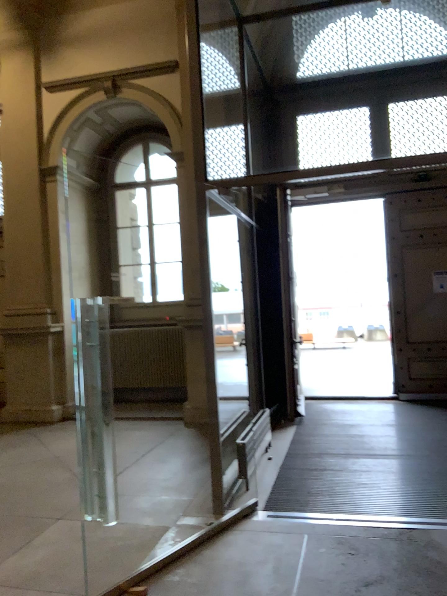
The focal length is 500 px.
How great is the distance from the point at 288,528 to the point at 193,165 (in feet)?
8.26

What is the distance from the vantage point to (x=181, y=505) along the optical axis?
363 cm

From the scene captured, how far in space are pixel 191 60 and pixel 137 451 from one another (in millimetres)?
3538

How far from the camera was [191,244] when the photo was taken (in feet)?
11.8

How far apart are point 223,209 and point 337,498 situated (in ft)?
7.40

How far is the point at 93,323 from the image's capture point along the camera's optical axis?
8.54ft

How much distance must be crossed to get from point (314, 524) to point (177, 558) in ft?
2.98

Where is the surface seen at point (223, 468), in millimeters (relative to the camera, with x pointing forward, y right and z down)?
(4273, -8, 1468)

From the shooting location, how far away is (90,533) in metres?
3.26

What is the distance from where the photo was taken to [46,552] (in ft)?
10.0

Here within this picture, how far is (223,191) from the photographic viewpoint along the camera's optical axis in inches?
142

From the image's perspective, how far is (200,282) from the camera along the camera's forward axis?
359cm

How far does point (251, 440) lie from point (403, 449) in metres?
1.41

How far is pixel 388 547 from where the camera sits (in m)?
2.87

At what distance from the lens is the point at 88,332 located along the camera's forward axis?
8.56 feet

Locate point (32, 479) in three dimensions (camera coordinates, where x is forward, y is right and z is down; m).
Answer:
(4.31, -1.65, 1.58)

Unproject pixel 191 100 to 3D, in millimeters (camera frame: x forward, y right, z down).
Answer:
(3561, -239, -1398)
